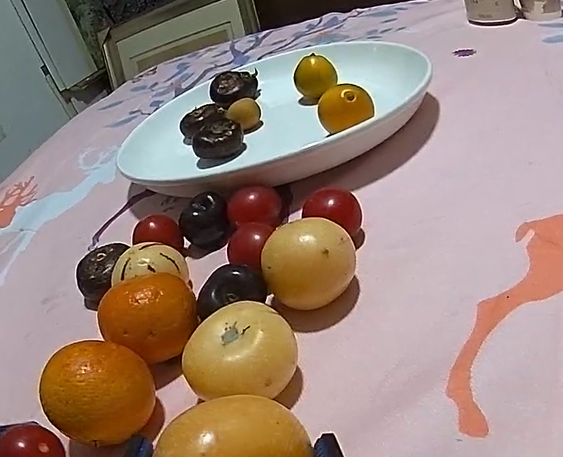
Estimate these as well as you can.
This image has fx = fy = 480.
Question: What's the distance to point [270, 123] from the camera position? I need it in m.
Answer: About 0.395 m.

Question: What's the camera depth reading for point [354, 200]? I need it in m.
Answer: About 0.238 m.

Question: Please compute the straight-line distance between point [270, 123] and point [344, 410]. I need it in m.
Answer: About 0.281 m.

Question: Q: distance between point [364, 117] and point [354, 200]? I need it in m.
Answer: About 0.092 m.

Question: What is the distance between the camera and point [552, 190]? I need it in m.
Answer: About 0.228 m.

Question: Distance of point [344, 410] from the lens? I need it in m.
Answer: About 0.160 m.

